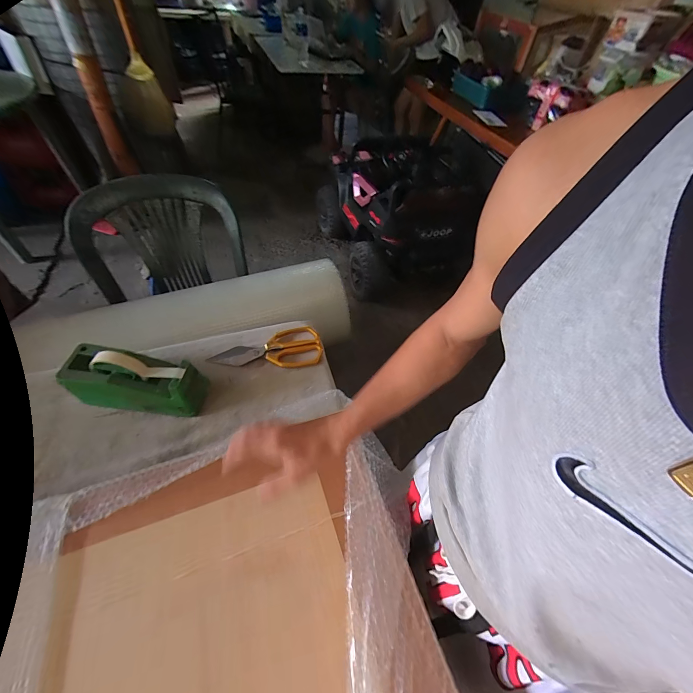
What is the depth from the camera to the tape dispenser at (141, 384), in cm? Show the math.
Edge pixels: (58, 370), (207, 394)
Actual span across the line of sight ≈ 25.7 cm
Span in the image = √((207 - 58)² + (394 - 370)²) = 151 px
Focal length ≈ 320 px
Distance from the camera = focal length · actual span / span in the image = 320 · 25.7 / 151 = 54.5 cm
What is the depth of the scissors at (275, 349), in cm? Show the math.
Edge pixels: (207, 361), (321, 338)
Actual span across the line of sight ≈ 24.4 cm
Span in the image = √((321 - 207)² + (361 - 338)²) = 116 px
Distance from the camera = focal length · actual span / span in the image = 320 · 24.4 / 116 = 67.3 cm
